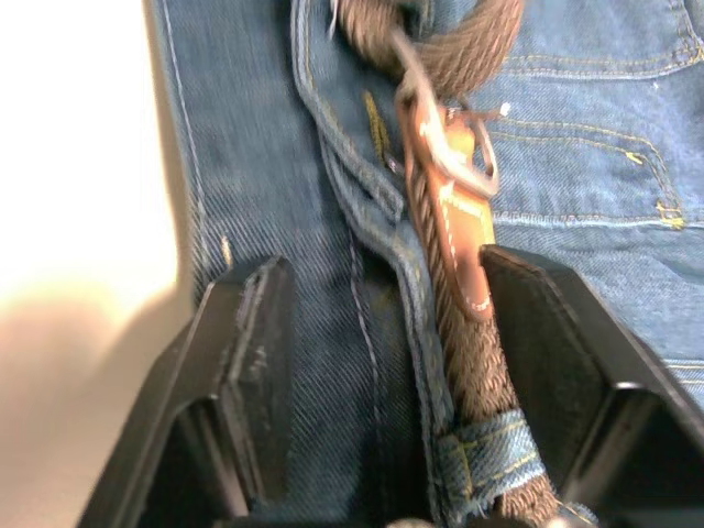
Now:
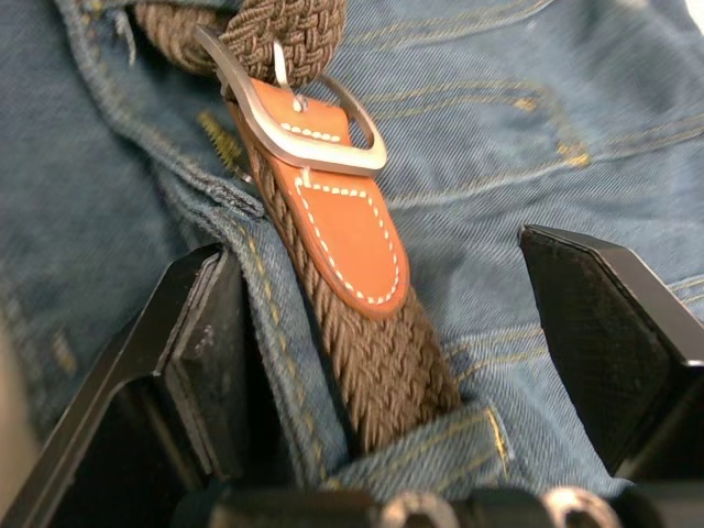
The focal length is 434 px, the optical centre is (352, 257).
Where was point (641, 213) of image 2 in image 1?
out of view
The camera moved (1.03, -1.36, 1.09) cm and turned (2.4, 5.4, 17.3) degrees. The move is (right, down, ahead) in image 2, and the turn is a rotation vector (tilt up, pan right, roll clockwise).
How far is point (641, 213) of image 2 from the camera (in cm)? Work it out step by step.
In image 1: out of view, so can't triangulate
Depth ≈ 14.9 cm
